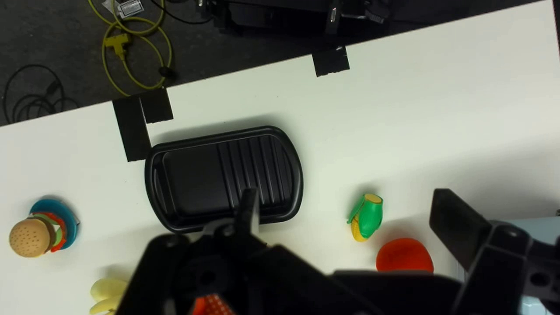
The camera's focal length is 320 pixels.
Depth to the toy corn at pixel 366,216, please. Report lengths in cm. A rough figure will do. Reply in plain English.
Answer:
The toy corn at pixel 366,216 appears at a camera distance of 47 cm.
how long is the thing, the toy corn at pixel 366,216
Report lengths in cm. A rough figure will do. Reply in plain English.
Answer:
Based on the photo, the length of the toy corn at pixel 366,216 is estimated at 7 cm.
